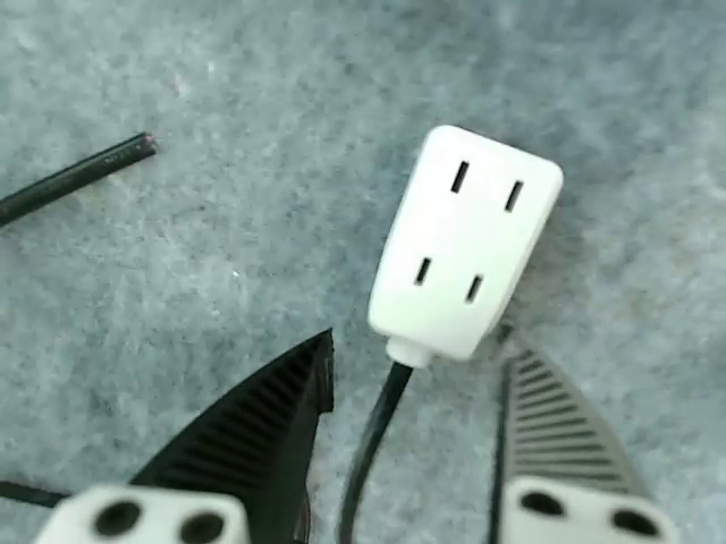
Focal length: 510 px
Question: Would a 6 centimetres slot accommodate the white two-slot socket widthwise? (yes/no)
Answer: yes

Question: Please, the length of the white two-slot socket, in cm?
Answer: approximately 5.5 centimetres

Question: From the camera, how far is the white two-slot socket, in cm?
Answer: approximately 10.7 centimetres

